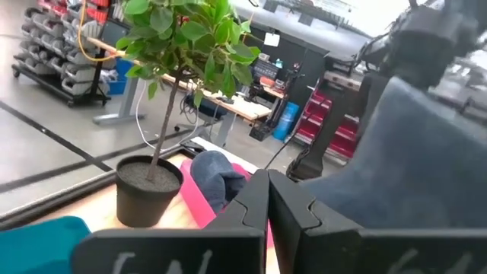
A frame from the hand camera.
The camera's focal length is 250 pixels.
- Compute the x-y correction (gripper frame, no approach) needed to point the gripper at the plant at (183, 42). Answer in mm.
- 91 millimeters left; 65 millimeters up
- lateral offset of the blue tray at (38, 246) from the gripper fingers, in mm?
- 285 millimeters left
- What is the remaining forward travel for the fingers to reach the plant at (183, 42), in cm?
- ~24.5 centimeters
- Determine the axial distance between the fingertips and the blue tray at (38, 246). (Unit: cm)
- ~15.7 centimeters
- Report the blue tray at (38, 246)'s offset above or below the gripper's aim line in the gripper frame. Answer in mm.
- 187 millimeters down
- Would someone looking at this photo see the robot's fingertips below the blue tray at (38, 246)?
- no
